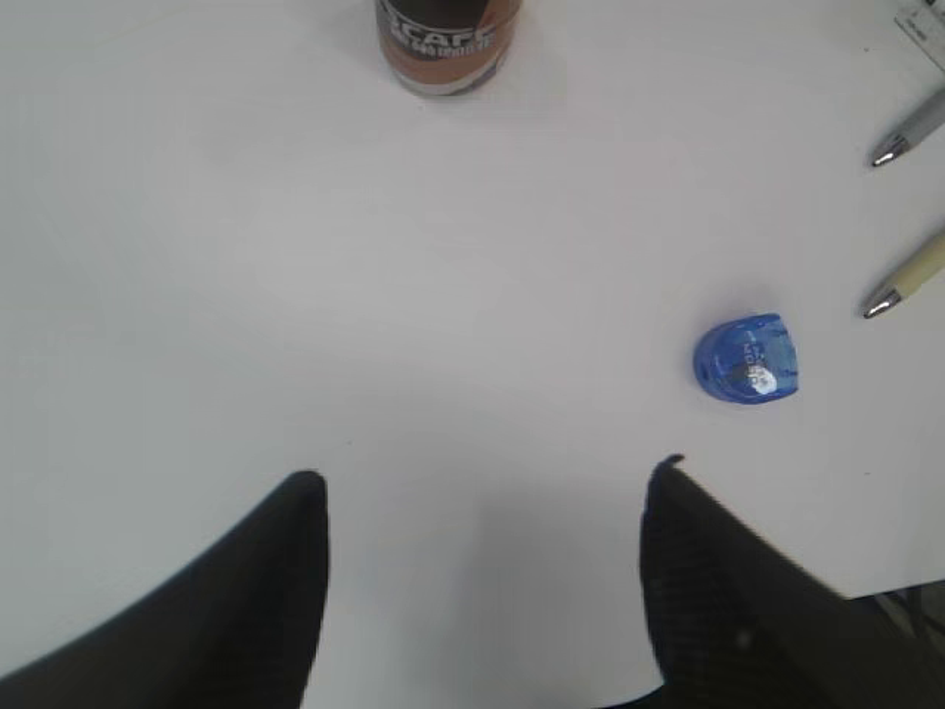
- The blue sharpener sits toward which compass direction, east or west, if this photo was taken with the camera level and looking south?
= west
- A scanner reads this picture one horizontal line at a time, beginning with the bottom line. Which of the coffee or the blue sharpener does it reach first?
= the blue sharpener
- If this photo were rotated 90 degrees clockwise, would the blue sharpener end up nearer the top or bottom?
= bottom
